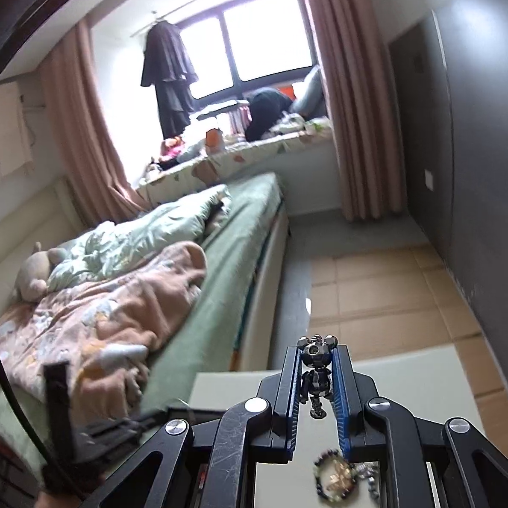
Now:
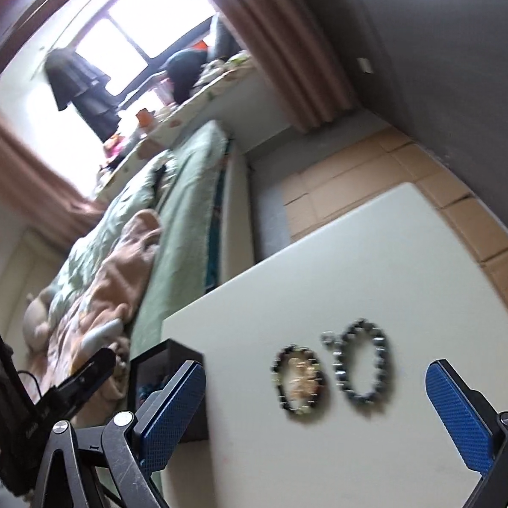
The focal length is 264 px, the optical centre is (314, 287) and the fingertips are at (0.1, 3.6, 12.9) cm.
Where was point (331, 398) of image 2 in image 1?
[360, 496]
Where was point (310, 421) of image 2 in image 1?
out of view
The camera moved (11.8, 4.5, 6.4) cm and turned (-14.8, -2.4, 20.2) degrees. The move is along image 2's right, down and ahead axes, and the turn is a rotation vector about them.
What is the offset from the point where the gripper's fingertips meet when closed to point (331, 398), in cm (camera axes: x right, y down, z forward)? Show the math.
Same point in image 1: (360, 496)
Lens distortion: too large to triangulate
Depth by eye: about 21.7 cm
Right of the camera: about 1.5 cm
Down from the camera: about 9.7 cm
Offset = (right, down, depth) - fingertips = (1.5, 9.7, 21.7) - (0.1, 3.6, 12.9) = (1.4, 6.1, 8.8) cm
Is that point where the fingertips would close? no
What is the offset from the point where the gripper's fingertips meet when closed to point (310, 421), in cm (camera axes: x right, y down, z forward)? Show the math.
Same point in image 1: out of view, so can't triangulate
Depth by eye: about 21.4 cm
Right of the camera: about -0.4 cm
Down from the camera: about 11.9 cm
Offset = (right, down, depth) - fingertips = (-0.4, 11.9, 21.4) - (0.1, 3.6, 12.9) = (-0.5, 8.3, 8.5) cm
Is that point where the fingertips would close? no
